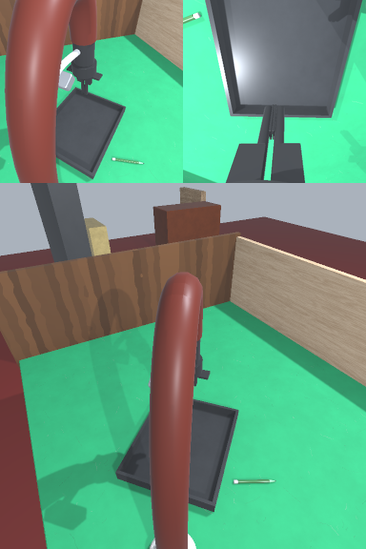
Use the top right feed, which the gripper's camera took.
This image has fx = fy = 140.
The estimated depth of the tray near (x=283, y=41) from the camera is 0.257 metres.
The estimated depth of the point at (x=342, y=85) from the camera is 0.296 metres.
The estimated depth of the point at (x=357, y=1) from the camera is 0.195 metres.
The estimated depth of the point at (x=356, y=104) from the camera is 0.320 metres.
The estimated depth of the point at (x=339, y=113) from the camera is 0.337 metres.
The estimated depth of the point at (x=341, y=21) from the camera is 0.232 metres.
